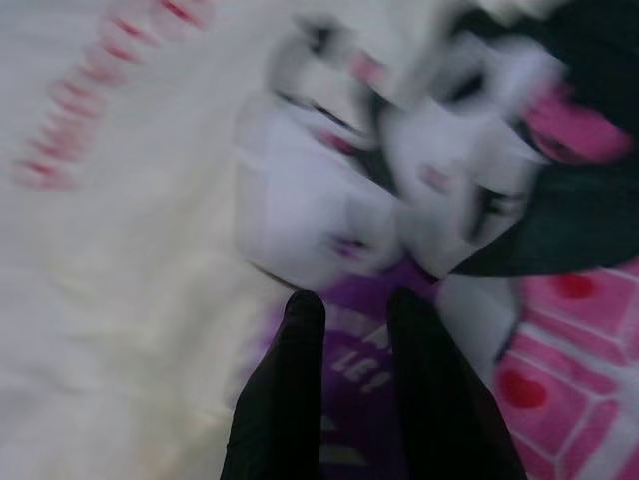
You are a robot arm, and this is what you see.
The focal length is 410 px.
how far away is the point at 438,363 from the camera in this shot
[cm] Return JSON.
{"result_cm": 7.2}

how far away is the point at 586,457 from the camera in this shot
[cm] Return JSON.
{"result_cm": 9.7}

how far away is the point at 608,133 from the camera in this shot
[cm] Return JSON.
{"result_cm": 11.6}

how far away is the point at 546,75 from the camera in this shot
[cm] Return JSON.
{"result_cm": 12.2}

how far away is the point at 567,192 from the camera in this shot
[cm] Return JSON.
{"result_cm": 11.5}

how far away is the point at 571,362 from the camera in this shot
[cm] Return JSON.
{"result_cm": 10.3}

